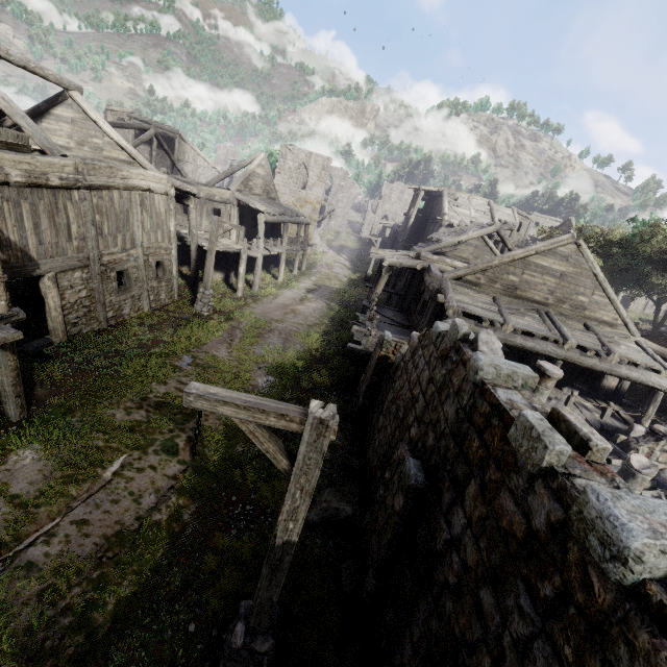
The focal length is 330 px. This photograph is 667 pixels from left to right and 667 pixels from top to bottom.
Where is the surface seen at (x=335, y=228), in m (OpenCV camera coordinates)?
(0.30, -20.24, 64.44)

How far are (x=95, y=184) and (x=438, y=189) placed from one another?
30.2 meters

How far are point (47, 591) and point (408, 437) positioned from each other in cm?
629

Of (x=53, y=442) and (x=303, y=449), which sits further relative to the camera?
(x=53, y=442)

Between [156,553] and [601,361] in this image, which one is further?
[601,361]

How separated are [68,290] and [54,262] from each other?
1064mm

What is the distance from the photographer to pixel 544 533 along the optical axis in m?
2.68

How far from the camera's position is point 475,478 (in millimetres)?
3877

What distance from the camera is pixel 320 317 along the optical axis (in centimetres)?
2108

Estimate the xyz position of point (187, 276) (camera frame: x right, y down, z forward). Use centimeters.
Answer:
(-979, -380, 2230)

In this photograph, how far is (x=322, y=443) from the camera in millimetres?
3393

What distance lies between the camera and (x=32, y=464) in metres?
6.97

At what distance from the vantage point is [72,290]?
11328 mm

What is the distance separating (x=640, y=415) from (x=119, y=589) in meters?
17.4

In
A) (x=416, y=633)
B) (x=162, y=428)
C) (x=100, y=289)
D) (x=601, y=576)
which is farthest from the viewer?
(x=100, y=289)

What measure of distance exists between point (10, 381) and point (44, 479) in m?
2.61

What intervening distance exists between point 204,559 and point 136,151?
634 inches

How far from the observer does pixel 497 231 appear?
72.3 feet

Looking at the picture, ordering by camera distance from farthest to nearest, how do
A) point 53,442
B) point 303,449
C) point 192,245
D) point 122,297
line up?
point 192,245
point 122,297
point 53,442
point 303,449

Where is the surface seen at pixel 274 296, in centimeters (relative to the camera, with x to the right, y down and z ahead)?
(-398, -250, 2253)

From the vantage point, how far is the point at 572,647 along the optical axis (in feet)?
7.29

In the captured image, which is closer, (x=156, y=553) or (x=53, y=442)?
(x=156, y=553)

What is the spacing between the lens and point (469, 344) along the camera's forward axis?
211 inches
